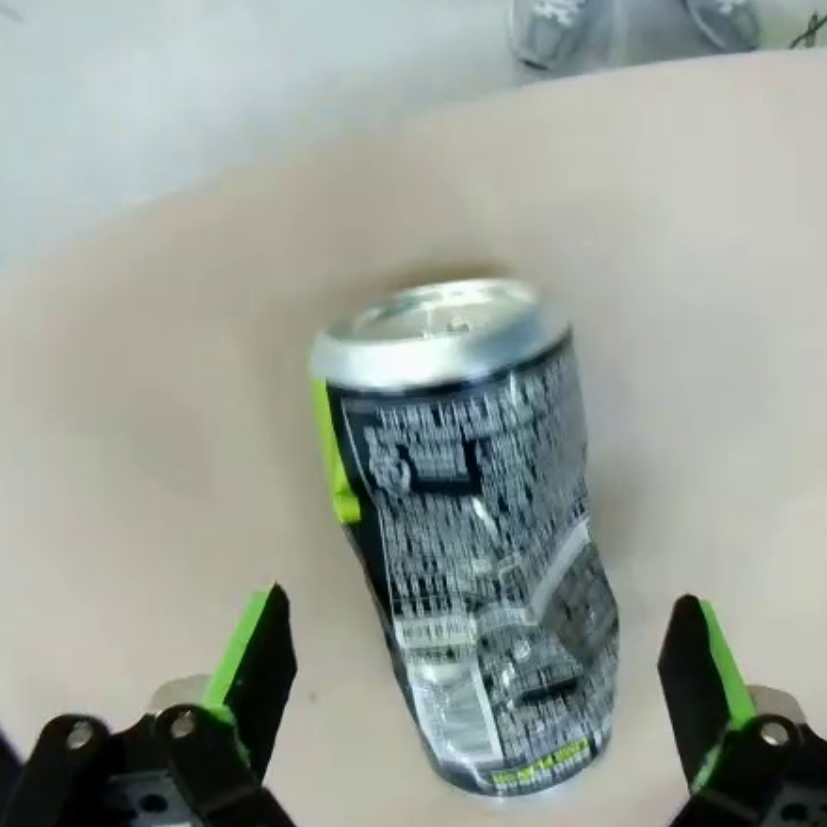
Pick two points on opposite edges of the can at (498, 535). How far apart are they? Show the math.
Physical size ~ 4.8 cm
Edges: (362, 558), (589, 521)
Apparent size = sqrt((589 - 362)**2 + (558 - 521)**2) = 230 px
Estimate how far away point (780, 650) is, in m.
0.202
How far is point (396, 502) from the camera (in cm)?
12.5
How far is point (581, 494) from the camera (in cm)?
13.9
